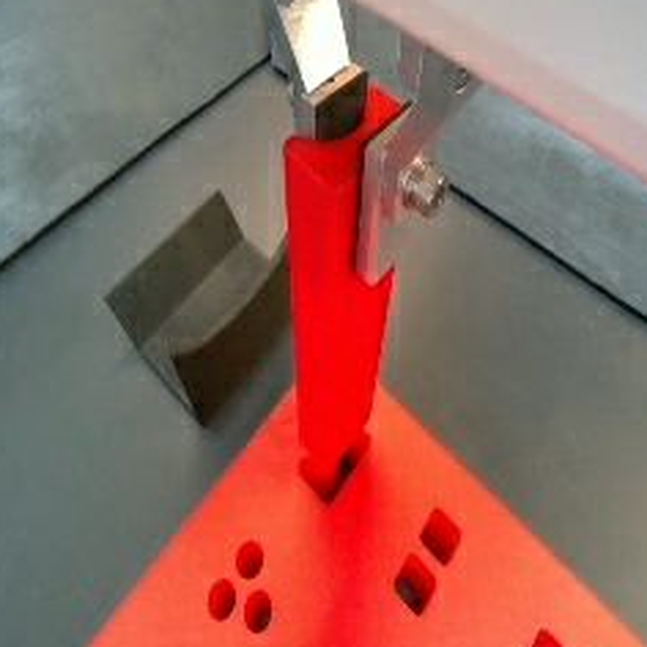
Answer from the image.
- estimated depth of the point at 58,629: 26.3 centimeters
- the point at 275,483 depth value: 25.1 centimeters
- 3D dist the point at 604,475 to the tall red bar at 335,324: 25.3 centimeters
- the point at 26,549–the point at 58,629 distance: 4.9 centimeters
- estimated depth of the tall red bar at 335,324: 16.1 centimeters
- the point at 442,316 distance from viewpoint: 36.2 centimeters
